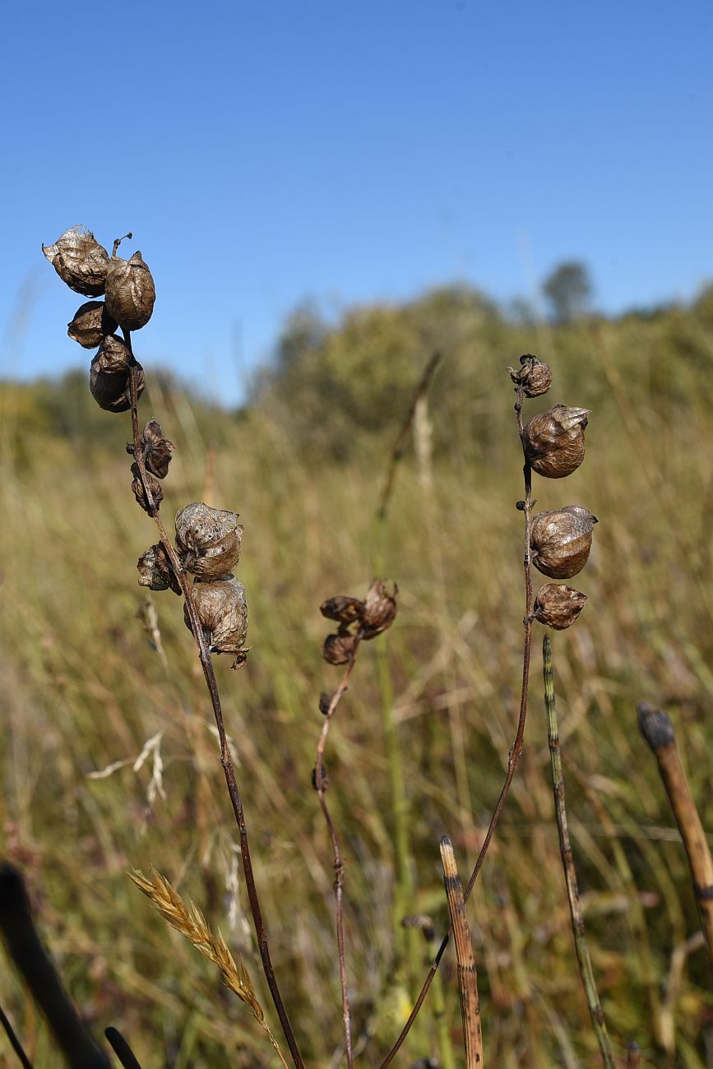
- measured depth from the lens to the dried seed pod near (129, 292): 24.8 cm
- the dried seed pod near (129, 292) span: 1.4 cm
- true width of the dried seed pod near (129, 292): 1.0 cm
